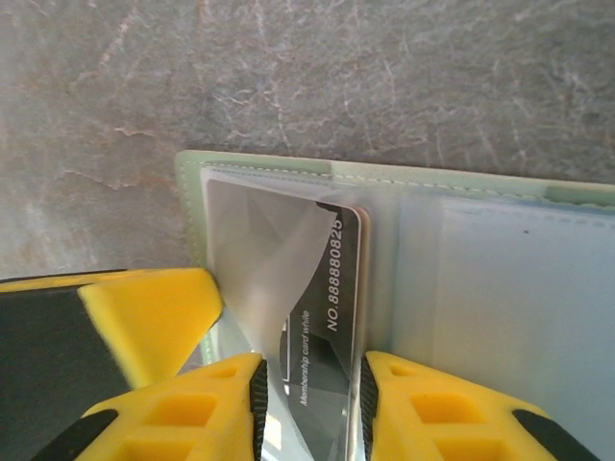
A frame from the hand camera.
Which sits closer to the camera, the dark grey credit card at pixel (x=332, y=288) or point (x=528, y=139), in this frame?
point (x=528, y=139)
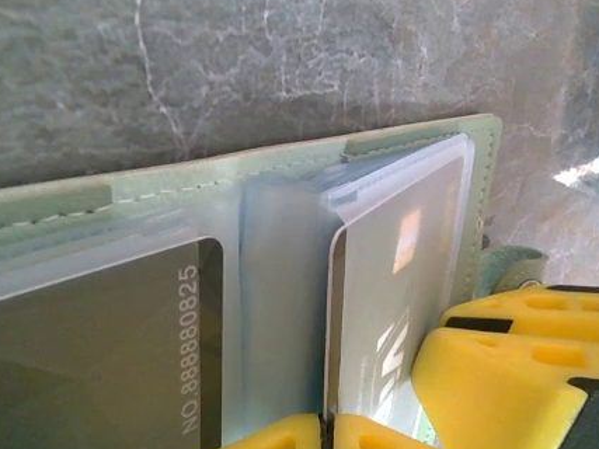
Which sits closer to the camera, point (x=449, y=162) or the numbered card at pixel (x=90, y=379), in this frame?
numbered card at pixel (x=90, y=379)
